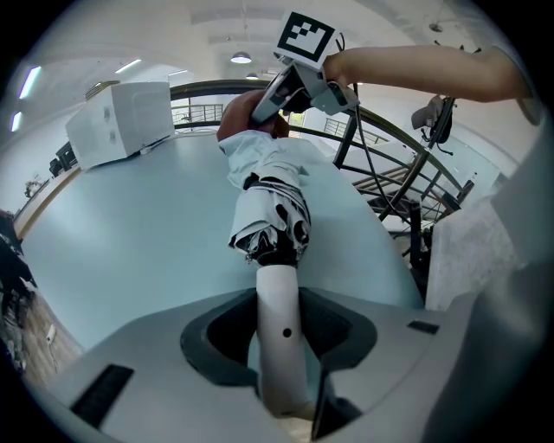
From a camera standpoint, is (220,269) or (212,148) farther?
(212,148)

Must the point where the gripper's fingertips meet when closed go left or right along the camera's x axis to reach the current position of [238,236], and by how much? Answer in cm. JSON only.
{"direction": "left", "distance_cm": 3.7}

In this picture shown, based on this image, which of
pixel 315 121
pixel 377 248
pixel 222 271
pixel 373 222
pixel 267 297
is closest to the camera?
pixel 267 297

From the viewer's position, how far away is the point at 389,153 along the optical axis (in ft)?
4.50

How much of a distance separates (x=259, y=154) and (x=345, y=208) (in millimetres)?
173

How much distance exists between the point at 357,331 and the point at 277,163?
14.2cm

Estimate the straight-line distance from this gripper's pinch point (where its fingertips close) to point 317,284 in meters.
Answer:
0.04

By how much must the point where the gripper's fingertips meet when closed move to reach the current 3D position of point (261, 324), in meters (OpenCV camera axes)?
(-0.018, 0.017, -0.033)

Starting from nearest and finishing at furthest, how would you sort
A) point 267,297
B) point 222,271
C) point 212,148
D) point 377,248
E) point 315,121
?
point 267,297
point 222,271
point 377,248
point 212,148
point 315,121

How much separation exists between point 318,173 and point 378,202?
5.989 feet

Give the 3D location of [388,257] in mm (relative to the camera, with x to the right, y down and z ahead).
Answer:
(164, 49, 154)

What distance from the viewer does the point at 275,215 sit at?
98 mm

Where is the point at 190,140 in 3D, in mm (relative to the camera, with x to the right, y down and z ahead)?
(-331, -324, 402)

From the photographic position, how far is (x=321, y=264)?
136 mm

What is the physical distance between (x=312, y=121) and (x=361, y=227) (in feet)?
16.04

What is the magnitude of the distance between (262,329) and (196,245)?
0.350ft

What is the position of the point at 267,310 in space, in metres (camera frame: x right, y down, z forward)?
(-0.006, 0.060, 0.081)

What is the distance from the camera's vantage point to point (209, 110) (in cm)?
344.6

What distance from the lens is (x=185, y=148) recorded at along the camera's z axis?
0.34m

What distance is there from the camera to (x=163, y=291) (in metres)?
0.09

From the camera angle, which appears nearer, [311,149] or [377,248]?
[377,248]

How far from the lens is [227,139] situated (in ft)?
0.52

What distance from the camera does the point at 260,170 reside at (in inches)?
4.52

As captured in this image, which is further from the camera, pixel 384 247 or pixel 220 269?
pixel 384 247

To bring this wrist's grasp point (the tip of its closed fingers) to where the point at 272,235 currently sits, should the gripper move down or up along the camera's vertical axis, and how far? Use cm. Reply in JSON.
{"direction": "up", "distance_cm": 4.5}

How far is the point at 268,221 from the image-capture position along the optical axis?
3.73 inches

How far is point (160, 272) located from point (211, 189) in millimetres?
147
